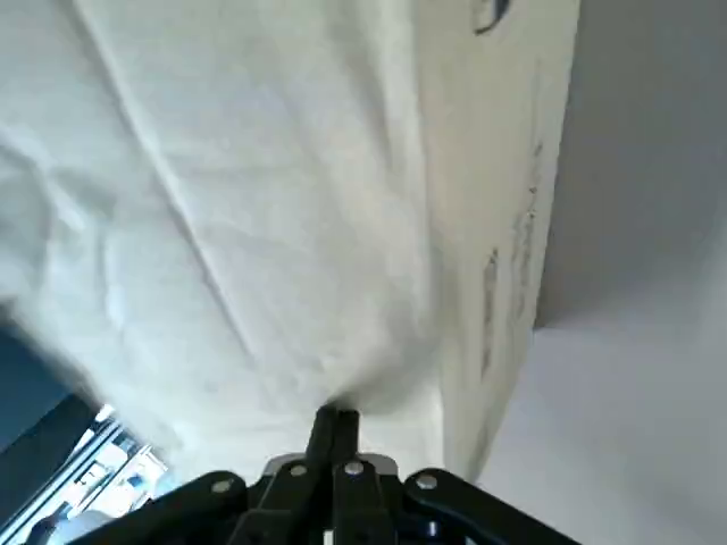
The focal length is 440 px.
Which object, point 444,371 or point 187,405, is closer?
point 444,371

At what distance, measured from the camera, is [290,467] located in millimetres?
109

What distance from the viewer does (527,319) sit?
13.19 inches

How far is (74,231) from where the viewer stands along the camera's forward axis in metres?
0.15

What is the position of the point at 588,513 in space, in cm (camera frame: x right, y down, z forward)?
(27.8, 29.7, 54.1)

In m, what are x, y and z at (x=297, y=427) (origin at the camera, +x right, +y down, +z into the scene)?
(-0.028, 0.063, 0.180)

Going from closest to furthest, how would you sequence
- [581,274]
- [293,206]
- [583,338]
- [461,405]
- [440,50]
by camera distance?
[440,50] → [293,206] → [461,405] → [581,274] → [583,338]

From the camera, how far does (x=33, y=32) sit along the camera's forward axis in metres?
0.12

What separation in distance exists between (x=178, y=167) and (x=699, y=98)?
0.25 meters

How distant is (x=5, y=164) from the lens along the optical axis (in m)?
0.14

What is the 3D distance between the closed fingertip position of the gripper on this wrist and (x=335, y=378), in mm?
18

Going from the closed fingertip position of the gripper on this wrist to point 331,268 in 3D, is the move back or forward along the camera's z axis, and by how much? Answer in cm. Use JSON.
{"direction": "back", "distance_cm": 2.5}

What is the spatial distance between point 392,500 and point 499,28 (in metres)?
0.13

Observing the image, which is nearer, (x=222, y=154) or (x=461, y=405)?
(x=222, y=154)

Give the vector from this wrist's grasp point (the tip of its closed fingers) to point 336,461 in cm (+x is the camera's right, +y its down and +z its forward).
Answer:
(0.1, -0.5, -3.9)

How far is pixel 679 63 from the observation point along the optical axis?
220mm

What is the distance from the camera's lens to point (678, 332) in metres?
0.32

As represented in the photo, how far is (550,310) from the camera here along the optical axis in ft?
1.20

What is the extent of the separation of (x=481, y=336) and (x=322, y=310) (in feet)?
0.28

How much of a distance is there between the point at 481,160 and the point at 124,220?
11.9 cm

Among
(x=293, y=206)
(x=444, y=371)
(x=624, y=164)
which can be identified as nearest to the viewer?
(x=293, y=206)

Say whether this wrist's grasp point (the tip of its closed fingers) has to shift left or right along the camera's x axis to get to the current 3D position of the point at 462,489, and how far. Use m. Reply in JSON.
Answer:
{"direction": "right", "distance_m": 0.031}

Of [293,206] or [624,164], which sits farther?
[624,164]

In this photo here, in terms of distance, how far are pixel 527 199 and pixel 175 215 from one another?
164 mm

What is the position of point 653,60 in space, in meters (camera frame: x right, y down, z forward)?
(0.149, -0.110, 0.225)

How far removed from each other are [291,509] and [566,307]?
1.046 feet

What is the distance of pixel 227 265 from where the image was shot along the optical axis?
140 millimetres
